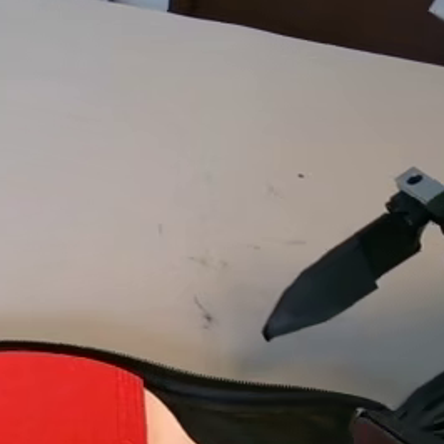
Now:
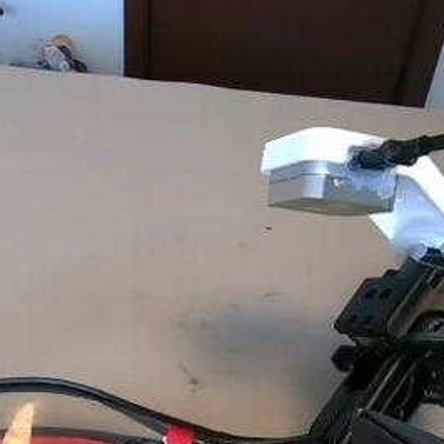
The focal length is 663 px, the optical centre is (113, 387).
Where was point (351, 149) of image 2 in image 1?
moved
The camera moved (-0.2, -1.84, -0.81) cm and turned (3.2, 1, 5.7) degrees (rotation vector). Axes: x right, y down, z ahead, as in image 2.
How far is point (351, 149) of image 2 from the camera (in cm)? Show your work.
Same point in image 1: it moved, so can't triangulate
Depth ≈ 25.8 cm
